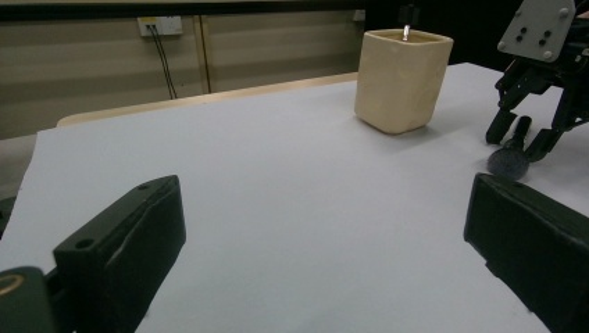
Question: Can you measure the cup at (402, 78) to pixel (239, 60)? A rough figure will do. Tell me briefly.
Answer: Straight-line distance, the cup at (402, 78) to pixel (239, 60): 136 cm.

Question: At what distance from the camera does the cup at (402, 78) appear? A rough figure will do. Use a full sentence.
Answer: Judging by eye, the cup at (402, 78) is 32 cm from the camera.

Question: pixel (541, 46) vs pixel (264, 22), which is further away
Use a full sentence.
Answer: In this photo, of pixel (541, 46) and pixel (264, 22), the more distant one is pixel (264, 22).

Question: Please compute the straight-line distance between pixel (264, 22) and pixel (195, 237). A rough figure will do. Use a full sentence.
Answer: Measured point to point, pixel (264, 22) and pixel (195, 237) are 151 cm apart.

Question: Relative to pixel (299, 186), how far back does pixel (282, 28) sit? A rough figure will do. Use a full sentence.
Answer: Pixel (282, 28) is farther from the camera than pixel (299, 186) by 130 cm.

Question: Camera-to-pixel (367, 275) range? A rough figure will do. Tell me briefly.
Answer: Pixel (367, 275) is at a depth of 20 cm.

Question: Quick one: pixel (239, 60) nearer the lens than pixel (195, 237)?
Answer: no

